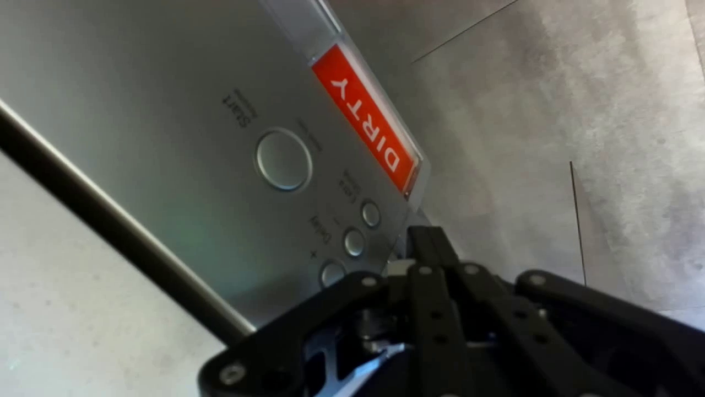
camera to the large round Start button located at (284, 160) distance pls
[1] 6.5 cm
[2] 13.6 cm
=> 2
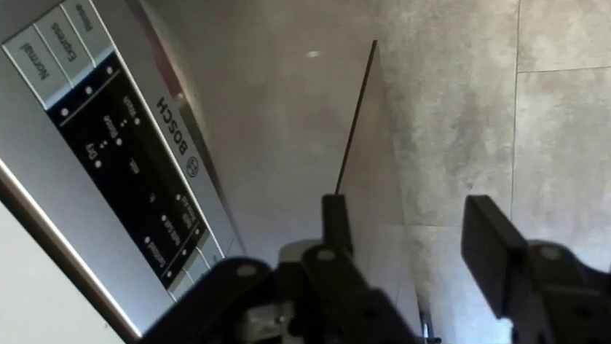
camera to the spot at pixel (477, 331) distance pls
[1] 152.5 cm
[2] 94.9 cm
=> 1
